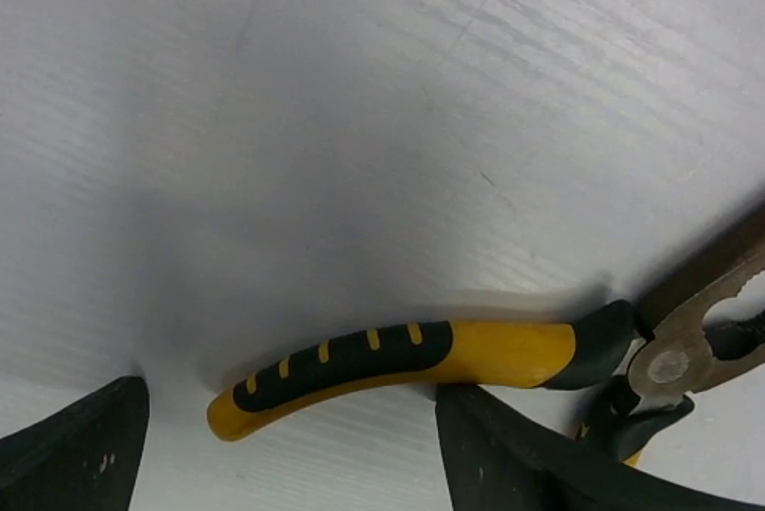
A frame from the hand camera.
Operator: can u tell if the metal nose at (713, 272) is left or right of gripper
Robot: right
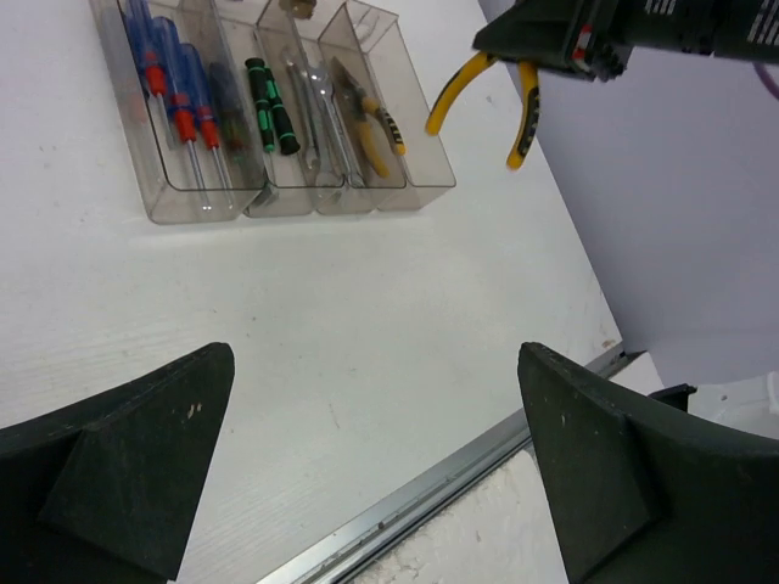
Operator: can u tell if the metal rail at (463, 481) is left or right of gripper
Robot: right
